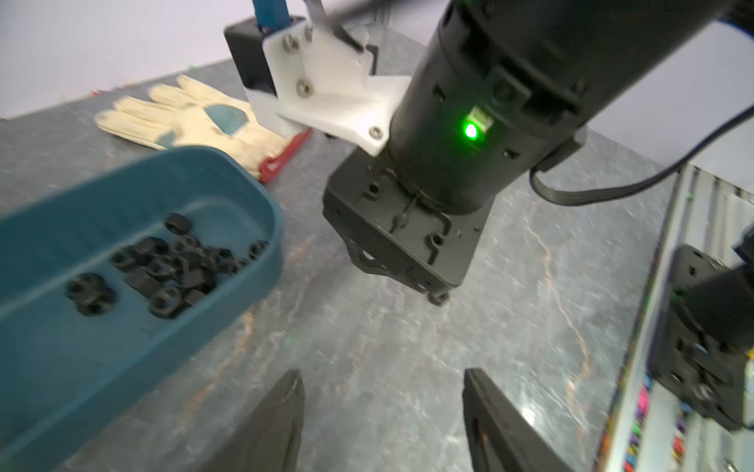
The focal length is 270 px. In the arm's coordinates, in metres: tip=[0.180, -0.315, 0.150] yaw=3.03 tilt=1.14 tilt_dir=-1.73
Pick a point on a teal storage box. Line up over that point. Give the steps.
Teal storage box: pixel (79, 366)
Spot straight below the gripper: (361, 421)
Offset right in the picture ≈ -0.217 m
Offset up in the picture ≈ 0.032 m
Picture right, in the arm's axes = (cos(yaw), sin(yaw)) = (cos(3.03), sin(3.03)) = (-0.994, 0.111)
Picture up, in the arm's axes = (-sin(yaw), cos(yaw)) = (-0.111, -0.994)
Move = offset right · picture right + offset up · picture up = -0.217 · (-0.994, 0.111) + 0.032 · (-0.111, -0.994) = (0.212, -0.056) m
Target = tip + move = (0.180, -0.315) + (0.212, -0.056) = (0.392, -0.371) m
Distance to move = √(0.212² + (-0.056)²) = 0.219 m
Lined up before moving (within 0.02 m)? 0.219 ≥ 0.02, so no
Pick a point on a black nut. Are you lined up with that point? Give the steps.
Black nut: pixel (140, 281)
Spot straight below the gripper: (361, 421)
Offset right in the picture ≈ -0.191 m
Offset up in the picture ≈ 0.089 m
Picture right, in the arm's axes = (cos(yaw), sin(yaw)) = (cos(3.03), sin(3.03)) = (-0.994, 0.111)
Picture up, in the arm's axes = (-sin(yaw), cos(yaw)) = (-0.111, -0.994)
Move = offset right · picture right + offset up · picture up = -0.191 · (-0.994, 0.111) + 0.089 · (-0.111, -0.994) = (0.180, -0.110) m
Target = tip + move = (0.180, -0.315) + (0.180, -0.110) = (0.360, -0.425) m
Distance to move = √(0.180² + (-0.110)²) = 0.211 m
Lined up (within 0.02 m)? 0.211 ≥ 0.02, so no
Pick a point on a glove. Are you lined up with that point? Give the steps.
Glove: pixel (192, 113)
Spot straight below the gripper: (361, 421)
Offset right in the picture ≈ -0.238 m
Offset up in the picture ≈ 0.314 m
Picture right, in the arm's axes = (cos(yaw), sin(yaw)) = (cos(3.03), sin(3.03)) = (-0.994, 0.111)
Picture up, in the arm's axes = (-sin(yaw), cos(yaw)) = (-0.111, -0.994)
Move = offset right · picture right + offset up · picture up = -0.238 · (-0.994, 0.111) + 0.314 · (-0.111, -0.994) = (0.202, -0.339) m
Target = tip + move = (0.180, -0.315) + (0.202, -0.339) = (0.382, -0.654) m
Distance to move = √(0.202² + (-0.339)²) = 0.395 m
Lined up (within 0.02 m)? 0.395 ≥ 0.02, so no
